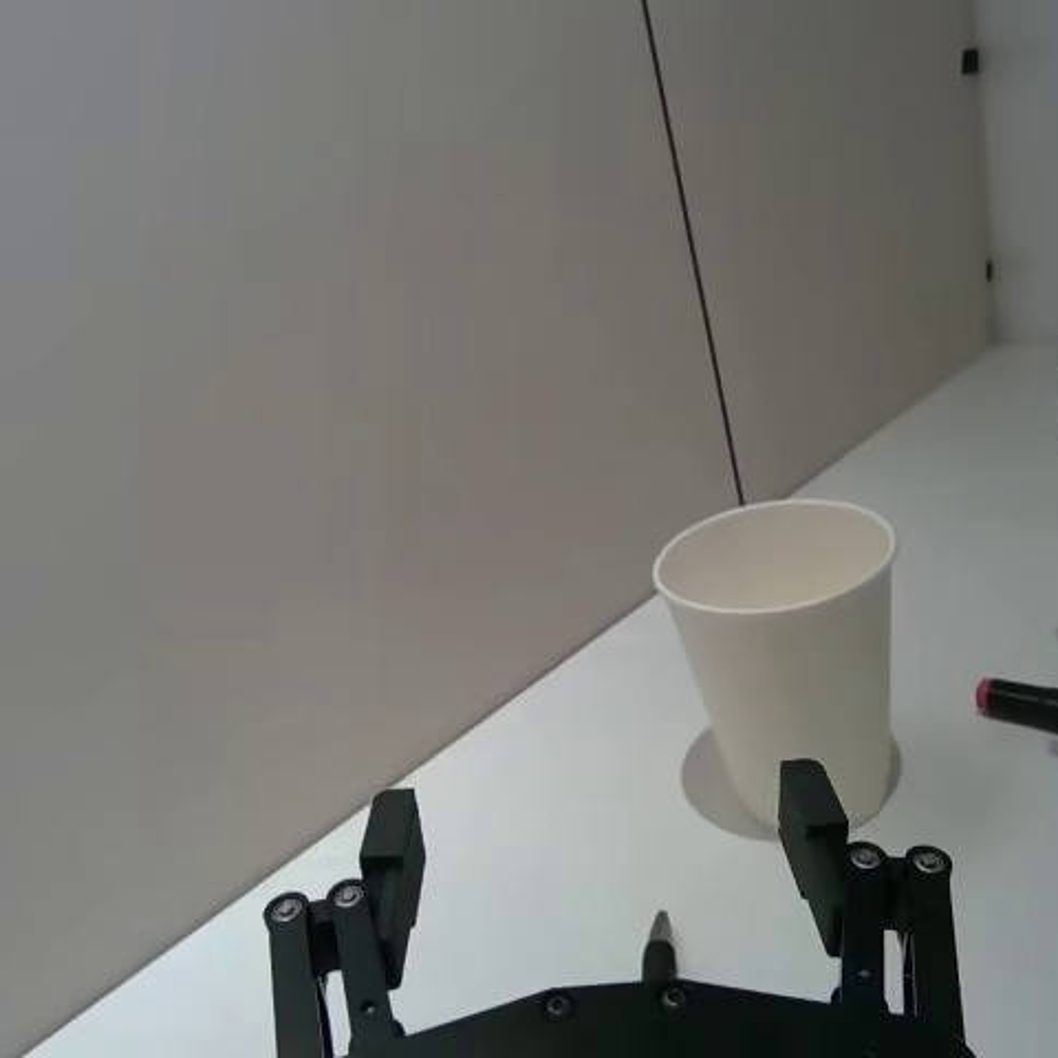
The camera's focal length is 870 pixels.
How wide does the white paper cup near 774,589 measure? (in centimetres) I'd estimate 6.8 centimetres.
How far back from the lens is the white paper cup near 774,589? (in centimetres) It's roughly 34.9 centimetres from the lens.
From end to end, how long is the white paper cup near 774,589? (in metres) About 0.124 metres.
